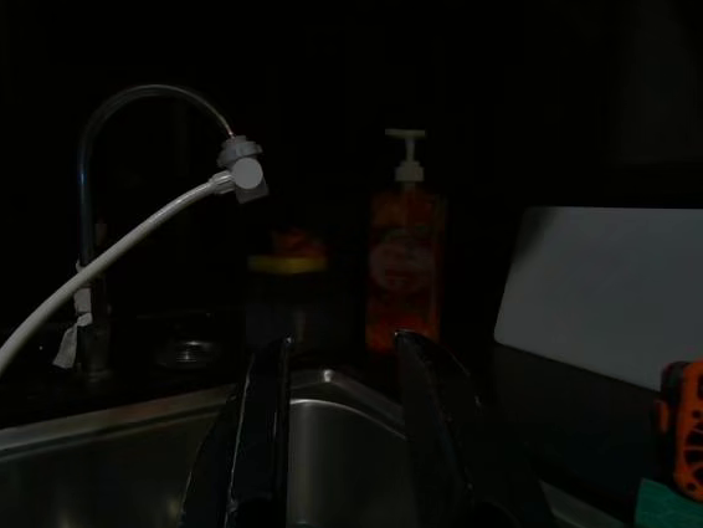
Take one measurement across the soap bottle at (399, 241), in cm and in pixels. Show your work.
Physical size ≈ 8.4 cm
Edge pixels: (371, 240), (440, 243)
Size in the image = √((440 − 371)² + (243 − 240)²) = 69 px
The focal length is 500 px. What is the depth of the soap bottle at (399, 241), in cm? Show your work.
Depth = focal length × physical size / size in the image = 500 × 8.4 / 69 = 60.9 cm
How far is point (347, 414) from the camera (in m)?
0.56
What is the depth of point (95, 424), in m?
0.50
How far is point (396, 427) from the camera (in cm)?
50.7
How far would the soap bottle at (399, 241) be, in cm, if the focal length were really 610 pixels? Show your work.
Depth = focal length × physical size / size in the image = 610 × 8.4 / 69 = 74.3 cm
